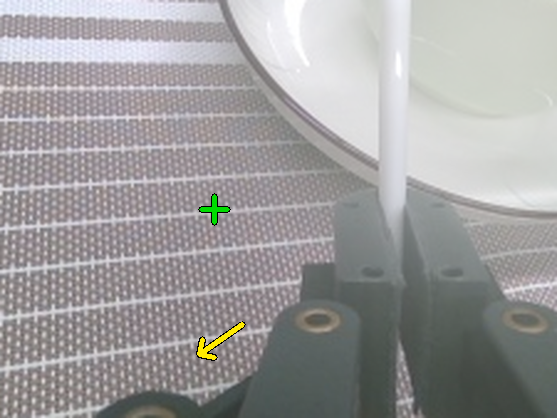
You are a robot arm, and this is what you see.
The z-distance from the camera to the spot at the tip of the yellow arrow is 14.0 cm.
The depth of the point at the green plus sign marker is 16.4 cm.
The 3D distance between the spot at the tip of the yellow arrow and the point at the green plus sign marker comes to 4.4 cm.
